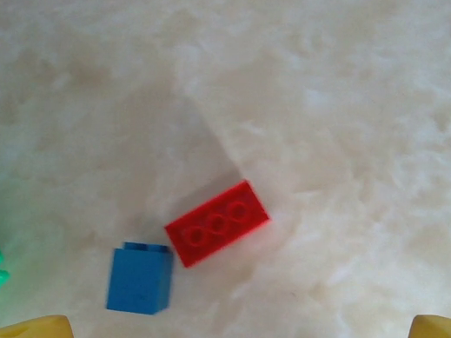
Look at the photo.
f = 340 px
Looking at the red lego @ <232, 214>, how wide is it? approx. 30 mm
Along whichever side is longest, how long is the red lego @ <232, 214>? approx. 63 mm
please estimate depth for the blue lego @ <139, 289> approx. 212 mm
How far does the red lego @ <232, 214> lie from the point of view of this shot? approx. 226 mm
